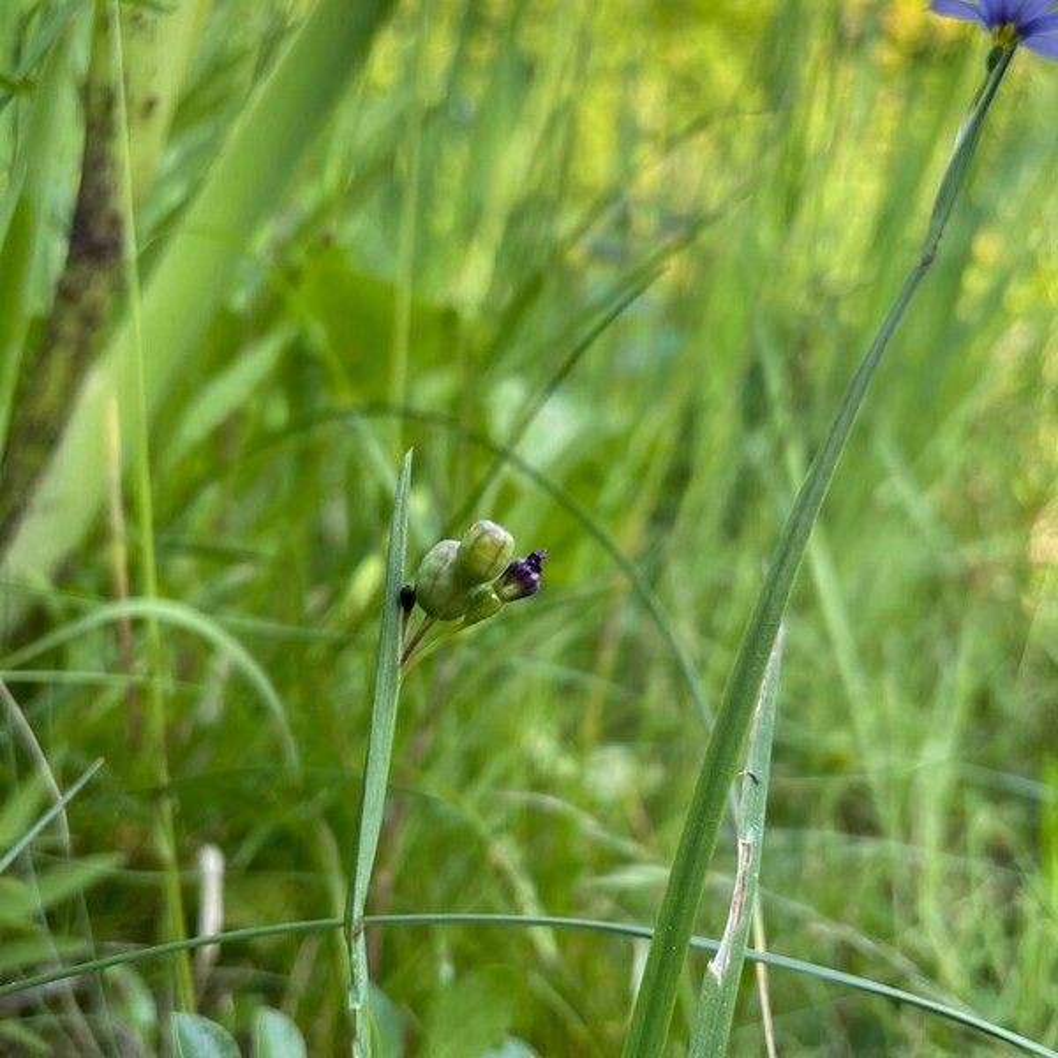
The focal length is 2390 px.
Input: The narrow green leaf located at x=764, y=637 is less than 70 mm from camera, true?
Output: no
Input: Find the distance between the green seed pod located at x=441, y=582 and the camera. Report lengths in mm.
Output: 158 mm
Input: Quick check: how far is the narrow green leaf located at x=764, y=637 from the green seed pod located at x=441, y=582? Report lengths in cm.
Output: 2.5 cm
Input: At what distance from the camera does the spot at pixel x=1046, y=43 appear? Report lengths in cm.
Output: 15.9 cm
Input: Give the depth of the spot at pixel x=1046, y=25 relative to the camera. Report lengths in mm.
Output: 158 mm
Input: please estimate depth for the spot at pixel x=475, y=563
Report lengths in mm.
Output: 157 mm
